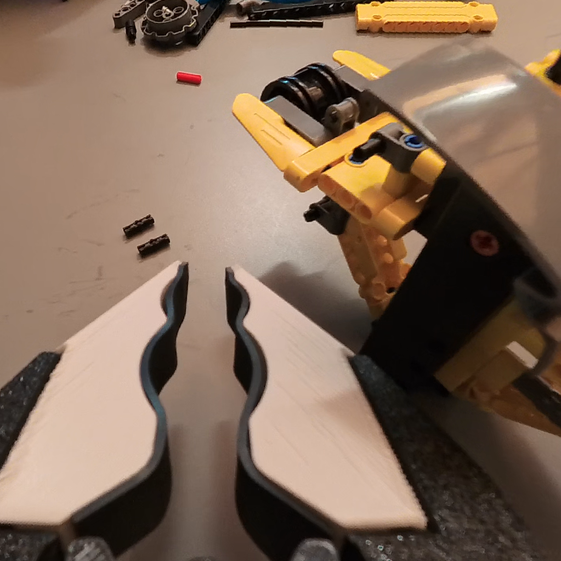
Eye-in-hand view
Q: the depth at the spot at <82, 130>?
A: Approximately 258 millimetres
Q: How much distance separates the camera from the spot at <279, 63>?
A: Approximately 305 millimetres
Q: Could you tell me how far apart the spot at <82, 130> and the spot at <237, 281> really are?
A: Approximately 195 millimetres
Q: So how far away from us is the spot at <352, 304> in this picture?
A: Approximately 206 millimetres
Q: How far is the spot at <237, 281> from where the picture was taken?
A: Approximately 124 millimetres
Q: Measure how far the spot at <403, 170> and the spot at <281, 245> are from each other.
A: Approximately 95 millimetres
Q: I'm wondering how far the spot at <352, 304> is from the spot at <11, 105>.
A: Approximately 246 millimetres
